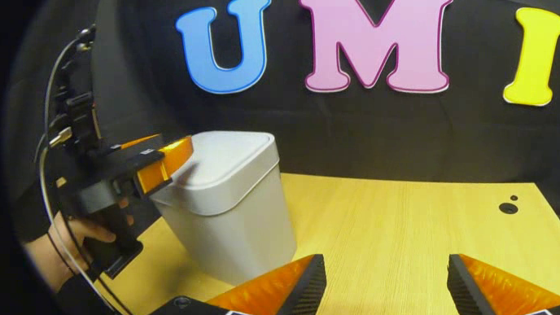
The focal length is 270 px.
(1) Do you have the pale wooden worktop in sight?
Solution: yes
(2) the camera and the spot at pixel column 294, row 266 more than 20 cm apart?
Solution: no
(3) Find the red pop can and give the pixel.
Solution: The camera can't see the red pop can from here.
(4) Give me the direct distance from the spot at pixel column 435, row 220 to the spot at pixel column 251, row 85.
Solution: ~63.6 cm
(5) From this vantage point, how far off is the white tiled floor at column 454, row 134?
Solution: I can't find the white tiled floor in this picture.
